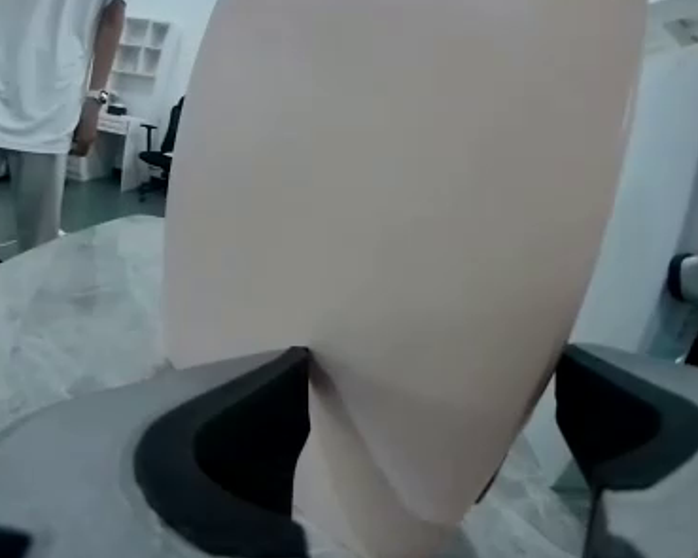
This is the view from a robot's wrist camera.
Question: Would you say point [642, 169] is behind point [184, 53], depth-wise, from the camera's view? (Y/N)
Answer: N

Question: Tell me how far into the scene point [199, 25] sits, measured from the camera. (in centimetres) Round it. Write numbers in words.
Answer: two hundred forty-eight centimetres

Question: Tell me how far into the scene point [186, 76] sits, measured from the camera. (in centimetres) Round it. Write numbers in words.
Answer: two hundred seventy-four centimetres

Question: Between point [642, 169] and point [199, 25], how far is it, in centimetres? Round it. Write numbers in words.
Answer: four hundred sixteen centimetres

